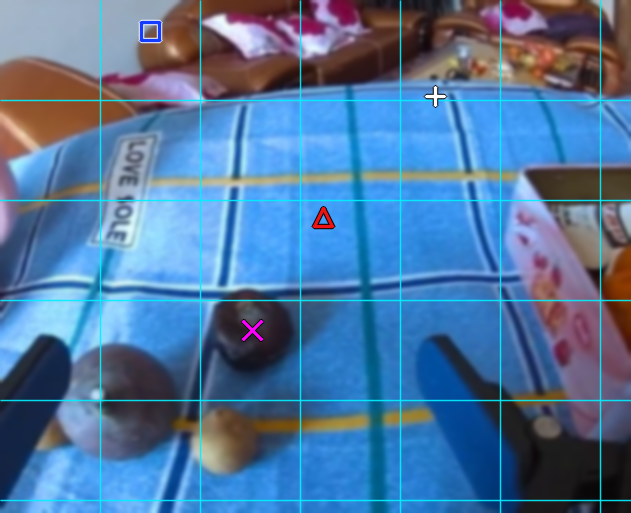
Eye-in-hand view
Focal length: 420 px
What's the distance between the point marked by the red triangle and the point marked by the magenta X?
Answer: approx 9.6 centimeters
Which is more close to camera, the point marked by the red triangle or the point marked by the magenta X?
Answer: The point marked by the magenta X is nearer.
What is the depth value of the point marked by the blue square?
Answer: Its depth is about 204.6 centimeters.
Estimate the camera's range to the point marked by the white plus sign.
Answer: Approximately 28.6 centimeters.
